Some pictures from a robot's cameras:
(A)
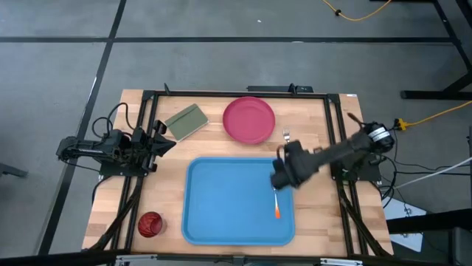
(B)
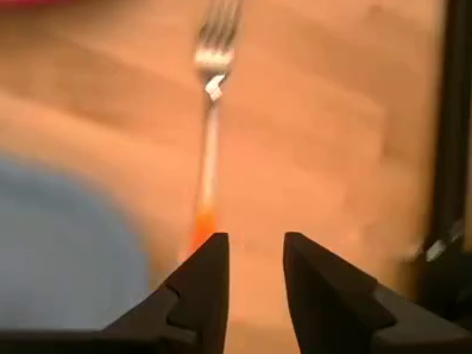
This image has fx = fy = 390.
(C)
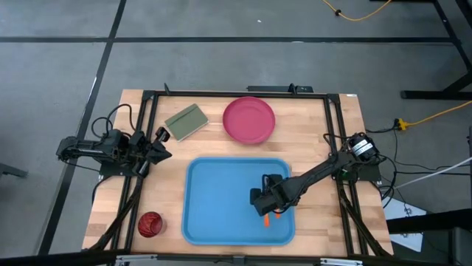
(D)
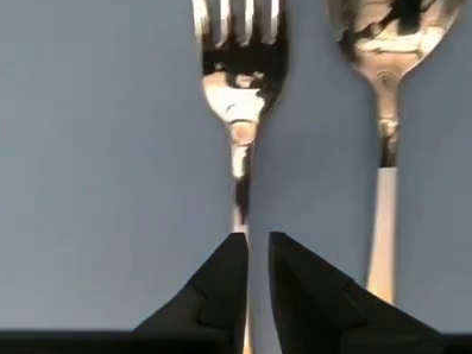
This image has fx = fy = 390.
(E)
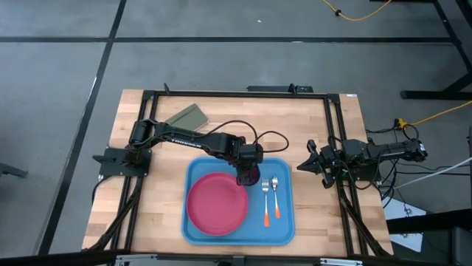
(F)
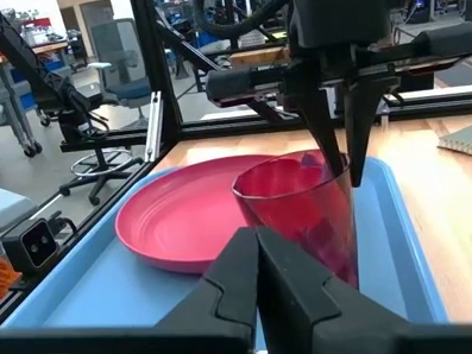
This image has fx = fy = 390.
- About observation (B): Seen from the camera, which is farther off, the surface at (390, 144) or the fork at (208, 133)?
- Between the surface at (390, 144) and the fork at (208, 133), the more distant from the lens is the surface at (390, 144).
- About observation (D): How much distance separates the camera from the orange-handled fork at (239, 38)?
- Relative to the camera, the orange-handled fork at (239, 38) sits at a depth of 108 millimetres.
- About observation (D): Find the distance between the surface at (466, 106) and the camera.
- The distance between the lens and the surface at (466, 106) is 107 millimetres.
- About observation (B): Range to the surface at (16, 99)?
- The depth of the surface at (16, 99) is 221 millimetres.
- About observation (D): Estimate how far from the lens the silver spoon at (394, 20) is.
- The camera sees the silver spoon at (394, 20) at a depth of 97 millimetres.
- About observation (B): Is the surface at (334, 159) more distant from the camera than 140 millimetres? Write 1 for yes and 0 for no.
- 1
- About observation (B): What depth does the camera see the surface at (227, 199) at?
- From the lens, the surface at (227, 199) is about 256 millimetres away.
